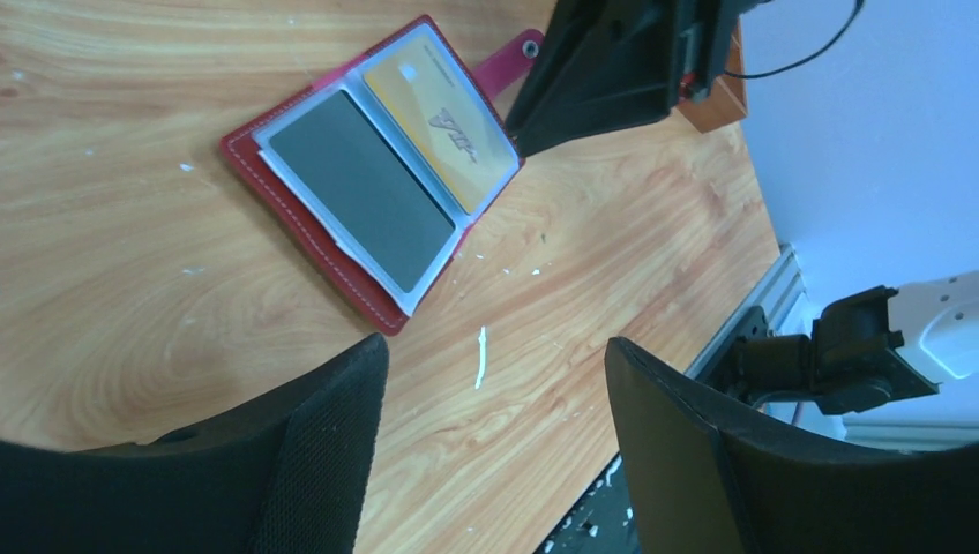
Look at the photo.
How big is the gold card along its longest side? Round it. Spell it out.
nine centimetres

